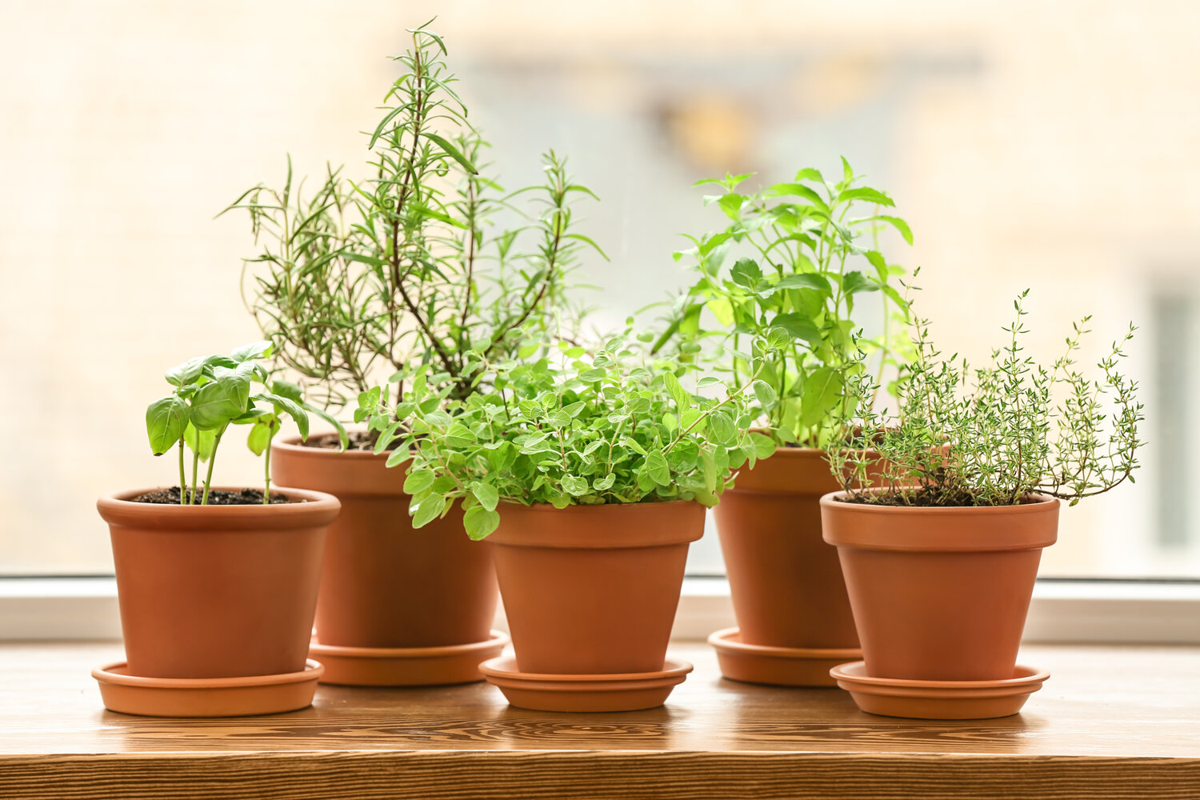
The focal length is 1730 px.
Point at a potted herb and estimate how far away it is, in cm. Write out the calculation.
Position in the image: (394, 321)
Edges: (384, 680), (422, 28)
Size in the image = √((422 - 384)² + (680 - 28)²) = 653 px
Actual size ≈ 42.1 cm
Depth = focal length × actual size / size in the image = 1730 × 42.1 / 653 = 111.5 cm
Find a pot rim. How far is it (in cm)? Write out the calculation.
Position in the image: (218, 512)
Edges: (98, 510), (341, 507)
Size in the image = √((341 - 98)² + (510 - 507)²) = 243 px
Actual size ≈ 13.8 cm
Depth = focal length × actual size / size in the image = 1730 × 13.8 / 243 = 98.2 cm
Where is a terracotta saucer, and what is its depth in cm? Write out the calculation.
Position in the image: (206, 692)
Edges: (101, 694), (314, 690)
Size in the image = √((314 - 101)² + (694 - 690)²) = 213 px
Actual size ≈ 12.3 cm
Depth = focal length × actual size / size in the image = 1730 × 12.3 / 213 = 99.9 cm
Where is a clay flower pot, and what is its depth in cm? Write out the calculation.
Position in the image: (216, 584)
Edges: (118, 594), (319, 572)
Size in the image = √((319 - 118)² + (594 - 572)²) = 202 px
Actual size ≈ 11.6 cm
Depth = focal length × actual size / size in the image = 1730 × 11.6 / 202 = 99.3 cm
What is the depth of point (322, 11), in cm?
134.5
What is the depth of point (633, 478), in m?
1.000
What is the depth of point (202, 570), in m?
0.985
